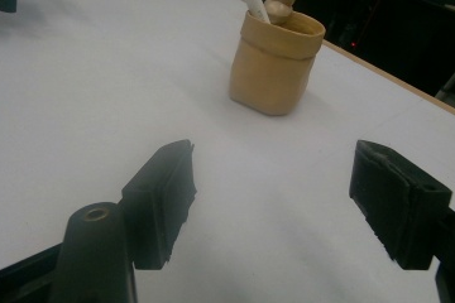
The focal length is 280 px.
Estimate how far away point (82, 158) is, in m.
0.168
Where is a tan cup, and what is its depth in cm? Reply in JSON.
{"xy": [278, 47], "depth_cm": 21.1}
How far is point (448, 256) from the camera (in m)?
0.065
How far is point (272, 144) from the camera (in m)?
0.223
